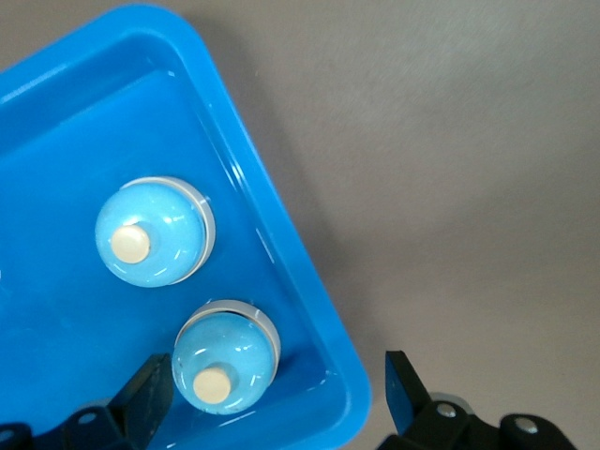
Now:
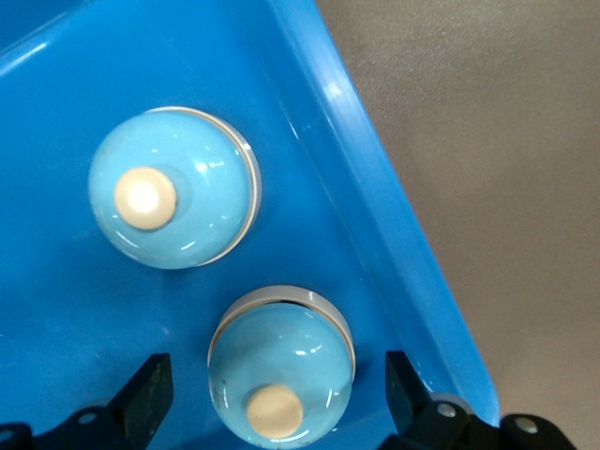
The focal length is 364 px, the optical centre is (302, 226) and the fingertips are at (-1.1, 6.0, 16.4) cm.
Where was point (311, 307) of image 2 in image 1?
[246, 316]
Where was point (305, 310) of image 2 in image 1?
[241, 318]
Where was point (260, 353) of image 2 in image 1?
[207, 346]
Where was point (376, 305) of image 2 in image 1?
[297, 316]
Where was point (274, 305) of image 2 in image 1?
[220, 313]
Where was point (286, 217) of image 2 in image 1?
[233, 250]
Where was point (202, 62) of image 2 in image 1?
[174, 143]
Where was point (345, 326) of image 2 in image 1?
[273, 331]
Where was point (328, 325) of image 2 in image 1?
[257, 329]
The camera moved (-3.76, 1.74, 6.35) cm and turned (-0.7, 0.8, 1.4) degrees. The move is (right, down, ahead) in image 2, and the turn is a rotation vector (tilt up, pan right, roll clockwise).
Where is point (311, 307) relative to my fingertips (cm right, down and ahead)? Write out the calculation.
Same point in image 1: (246, 316)
Lens distortion: small
With the camera's turn undone = (246, 316) rotated by (0.7, -0.8, -1.4) degrees = (243, 313)
Parallax in x = 243 - 311 = -68 px
Pixels from centre = 243 - 302 = -59 px
Depth = (focal length * move right - pixels from centre * move ahead) / parallax = (364 * (-3.76) - (-59) * 6.35) / (-68) = (-1368.64 - (-374.65)) / (-68) = -993.99 / (-68) = 14.6 cm
Right of the camera = (x - centre x) * depth / focal length = (311 - 302) * 14.6 / 364 = 0.4 cm
Down from the camera = (y - centre y) * depth / focal length = (307 - 226) * 14.6 / 364 = 3.2 cm
Offset = (right, down, depth) - fingertips = (0.4, 3.2, 14.6) - (-1.1, 6.0, 16.4) = (1.5, -2.8, -1.8) cm
Would the fingertips close on that exact spot? no
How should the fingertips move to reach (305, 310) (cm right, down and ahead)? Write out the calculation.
Same point in image 1: (241, 318)
Lens distortion: small
With the camera's turn undone = (241, 318) rotated by (0.7, -0.8, -1.4) degrees = (238, 315)
Parallax in x = 238 - 305 = -67 px
Pixels from centre = 238 - 302 = -64 px
Depth = (focal length * move right - pixels from centre * move ahead) / parallax = (364 * (-3.76) - (-64) * 6.35) / (-67) = (-1368.64 - (-406.4)) / (-67) = -962.24 / (-67) = 14.4 cm
Right of the camera = (x - centre x) * depth / focal length = (305 - 302) * 14.4 / 364 = 0.1 cm
Down from the camera = (y - centre y) * depth / focal length = (310 - 226) * 14.4 / 364 = 3.3 cm
Offset = (right, down, depth) - fingertips = (0.1, 3.3, 14.4) - (-1.1, 6.0, 16.4) = (1.2, -2.7, -2.0) cm
Would the fingertips close on that exact spot? no
